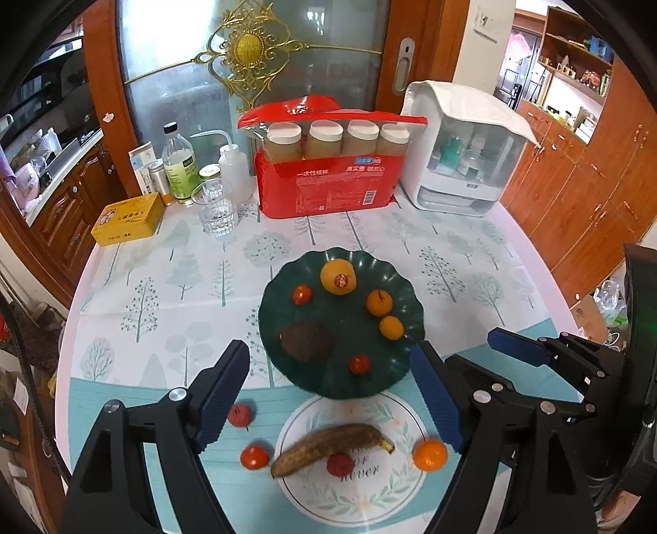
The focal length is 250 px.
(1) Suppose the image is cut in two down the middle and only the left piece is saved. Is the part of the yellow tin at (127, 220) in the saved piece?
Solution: yes
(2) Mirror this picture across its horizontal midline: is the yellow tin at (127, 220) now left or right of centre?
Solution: left
